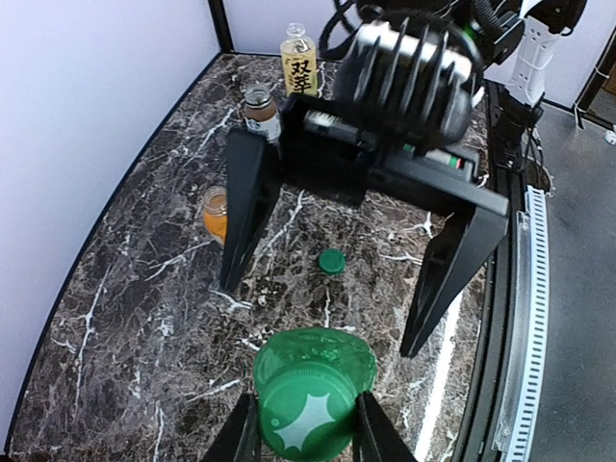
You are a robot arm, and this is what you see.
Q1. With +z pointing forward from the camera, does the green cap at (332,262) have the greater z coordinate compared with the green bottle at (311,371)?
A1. Yes

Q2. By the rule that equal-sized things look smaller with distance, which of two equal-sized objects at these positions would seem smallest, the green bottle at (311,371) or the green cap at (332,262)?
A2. The green cap

